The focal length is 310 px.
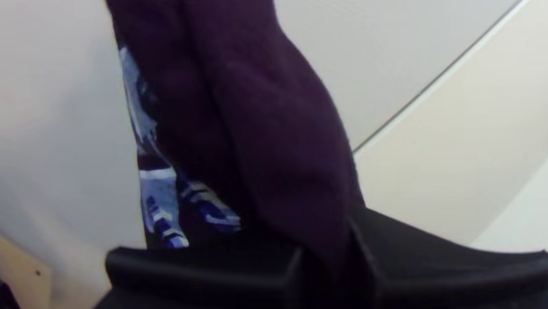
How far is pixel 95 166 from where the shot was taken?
0.365 meters

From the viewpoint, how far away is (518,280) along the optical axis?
3.4cm

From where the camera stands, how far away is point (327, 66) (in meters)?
0.397

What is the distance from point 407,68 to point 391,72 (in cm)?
3.3

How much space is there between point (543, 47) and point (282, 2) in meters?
0.698

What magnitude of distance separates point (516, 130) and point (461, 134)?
0.945ft

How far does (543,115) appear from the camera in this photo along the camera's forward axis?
0.707 metres

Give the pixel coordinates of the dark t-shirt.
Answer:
[251, 101]

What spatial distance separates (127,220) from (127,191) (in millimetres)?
57

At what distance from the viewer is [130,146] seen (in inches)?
14.57

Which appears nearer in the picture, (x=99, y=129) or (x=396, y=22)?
(x=99, y=129)

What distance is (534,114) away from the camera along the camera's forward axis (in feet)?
2.218

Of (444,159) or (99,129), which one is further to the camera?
(444,159)

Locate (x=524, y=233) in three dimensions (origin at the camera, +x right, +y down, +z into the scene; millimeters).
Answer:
(943, 340, 885)

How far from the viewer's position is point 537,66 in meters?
0.556

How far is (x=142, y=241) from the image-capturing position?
0.464 metres

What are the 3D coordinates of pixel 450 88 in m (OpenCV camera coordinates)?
(0.316, -0.116, 0.486)

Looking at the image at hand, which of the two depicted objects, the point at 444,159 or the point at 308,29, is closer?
the point at 308,29
